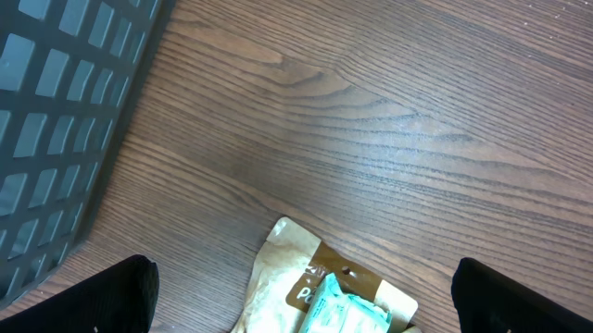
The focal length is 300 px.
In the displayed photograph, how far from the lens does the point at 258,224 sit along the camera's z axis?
28.4cm

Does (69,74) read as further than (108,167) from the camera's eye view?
No

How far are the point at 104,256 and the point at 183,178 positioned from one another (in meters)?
0.113

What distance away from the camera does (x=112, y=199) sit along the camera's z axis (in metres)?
0.287

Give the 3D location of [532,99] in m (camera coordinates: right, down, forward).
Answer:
(0.211, -0.061, 0.268)

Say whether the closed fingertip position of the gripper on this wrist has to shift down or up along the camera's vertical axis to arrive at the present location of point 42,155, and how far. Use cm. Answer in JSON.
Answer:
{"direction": "up", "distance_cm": 4.1}

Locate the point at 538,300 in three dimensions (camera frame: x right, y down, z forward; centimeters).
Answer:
(5.5, 3.0, 6.8)

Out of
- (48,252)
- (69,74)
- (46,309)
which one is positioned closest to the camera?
(46,309)

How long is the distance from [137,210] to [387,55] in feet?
0.901

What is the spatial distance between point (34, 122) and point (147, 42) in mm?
120

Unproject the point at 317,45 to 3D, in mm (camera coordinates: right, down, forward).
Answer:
(17, -110, 271)

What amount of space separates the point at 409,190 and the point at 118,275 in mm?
247

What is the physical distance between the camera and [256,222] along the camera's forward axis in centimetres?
28.4

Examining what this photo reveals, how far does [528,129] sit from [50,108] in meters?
0.364

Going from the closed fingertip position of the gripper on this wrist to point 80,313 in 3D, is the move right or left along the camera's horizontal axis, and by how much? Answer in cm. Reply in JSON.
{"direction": "left", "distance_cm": 5.0}

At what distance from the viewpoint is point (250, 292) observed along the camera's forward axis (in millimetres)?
269

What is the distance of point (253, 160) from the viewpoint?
28.0 centimetres

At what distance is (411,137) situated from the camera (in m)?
0.274

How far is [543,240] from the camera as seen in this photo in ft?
0.907

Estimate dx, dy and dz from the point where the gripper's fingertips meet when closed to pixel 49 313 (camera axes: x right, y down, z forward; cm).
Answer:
(-5.2, -0.3, -3.2)

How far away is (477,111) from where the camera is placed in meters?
0.270

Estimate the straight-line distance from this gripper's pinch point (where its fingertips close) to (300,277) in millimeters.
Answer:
182

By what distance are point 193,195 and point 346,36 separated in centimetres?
20.3

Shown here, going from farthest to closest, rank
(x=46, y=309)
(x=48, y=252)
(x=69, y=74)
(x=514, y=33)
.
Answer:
(x=514, y=33) → (x=48, y=252) → (x=69, y=74) → (x=46, y=309)

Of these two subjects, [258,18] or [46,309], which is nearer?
[46,309]

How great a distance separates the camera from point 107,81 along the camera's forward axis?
0.691 feet
